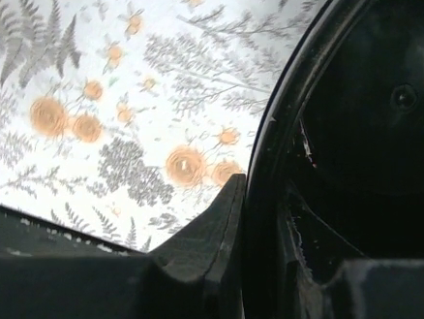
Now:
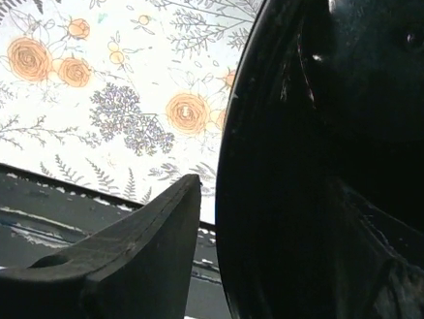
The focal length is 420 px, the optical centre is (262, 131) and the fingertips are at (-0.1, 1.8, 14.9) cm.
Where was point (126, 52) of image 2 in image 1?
[132, 111]
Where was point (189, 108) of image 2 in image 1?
[187, 162]
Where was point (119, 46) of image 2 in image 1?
[127, 105]
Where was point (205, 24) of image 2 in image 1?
[202, 88]
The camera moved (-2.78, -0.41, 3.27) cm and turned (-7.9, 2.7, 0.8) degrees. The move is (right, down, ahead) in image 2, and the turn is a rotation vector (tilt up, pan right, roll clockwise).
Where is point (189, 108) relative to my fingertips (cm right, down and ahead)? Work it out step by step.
Match in image 1: (187, 162)
Lens distortion: small
With the camera's turn undone = (187, 162) rotated by (7.9, -2.7, -0.8) degrees = (166, 105)
Disparity in x = 166 - 189 = -23 px
Pixels from centre = 166 - 262 = -96 px
Depth = (focal length * move right - pixels from centre * move ahead) / disparity = (420 * (-2.78) - (-96) * 3.27) / (-23) = (-1167.6 - (-313.92)) / (-23) = -853.68 / (-23) = 37.1 cm
Right of the camera = (x - centre x) * depth / focal length = (189 - 262) * 37.1 / 420 = -6.4 cm
Down from the camera = (y - centre y) * depth / focal length = (108 - 131) * 37.1 / 420 = -2.0 cm
Offset = (right, down, depth) - fingertips = (-6.4, -2.0, 37.1) - (-0.1, 1.8, 14.9) = (-6.3, -3.8, 22.2) cm
Between the fingers? no
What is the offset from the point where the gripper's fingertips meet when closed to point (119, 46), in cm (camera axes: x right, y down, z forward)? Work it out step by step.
Match in image 1: (127, 105)
Lens distortion: small
With the camera's turn undone = (127, 105) rotated by (7.9, -2.7, -0.8) degrees = (101, 47)
Disparity in x = 101 - 119 = -18 px
Pixels from centre = 101 - 262 = -161 px
Depth = (focal length * move right - pixels from centre * move ahead) / disparity = (420 * (-2.78) - (-161) * 3.27) / (-18) = (-1167.6 - (-526.47)) / (-18) = -641.13 / (-18) = 35.6 cm
Right of the camera = (x - centre x) * depth / focal length = (119 - 262) * 35.6 / 420 = -12.1 cm
Down from the camera = (y - centre y) * depth / focal length = (46 - 131) * 35.6 / 420 = -7.2 cm
Offset = (right, down, depth) - fingertips = (-12.1, -7.2, 35.6) - (-0.1, 1.8, 14.9) = (-12.0, -9.0, 20.7) cm
Between the fingers? no
